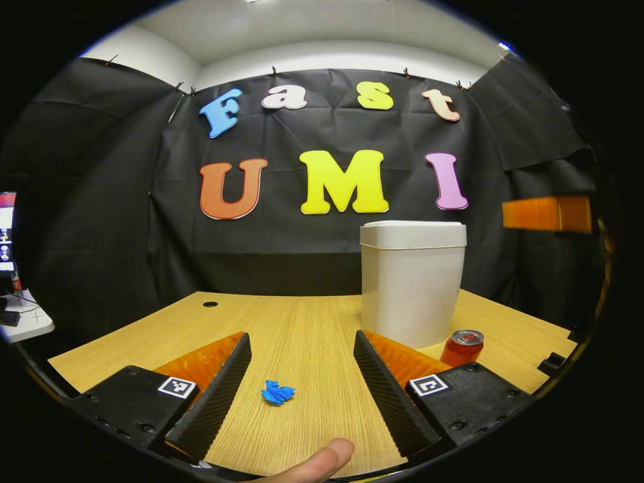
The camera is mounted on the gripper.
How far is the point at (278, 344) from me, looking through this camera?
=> 41.8 centimeters
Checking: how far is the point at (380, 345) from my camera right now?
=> 12.1 centimeters
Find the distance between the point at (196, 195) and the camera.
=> 79.6 centimeters
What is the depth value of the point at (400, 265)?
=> 34.6 centimeters
